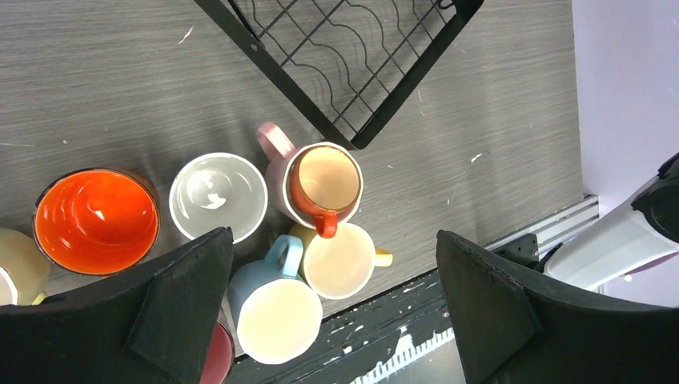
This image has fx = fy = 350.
Considering only the image's vertical axis, to reach the orange mug near column 326, row 183, which way does the light blue mug near column 276, row 308 need to move? up
The light blue mug near column 276, row 308 needs to end up where the pink mug near column 279, row 148 is; how far left/right, up/down and forward/back should it go by the camera's axes? Use inches. right 0.1in, up 5.9in, back 0.2in
Taking the yellow mug near column 343, row 258 as the starting point, is the orange mug near column 326, row 183 up or down in the frame? up
Can you tell me if the orange mug near column 326, row 183 is too wide for a gripper that opens to 6.1in? Return a boolean. false
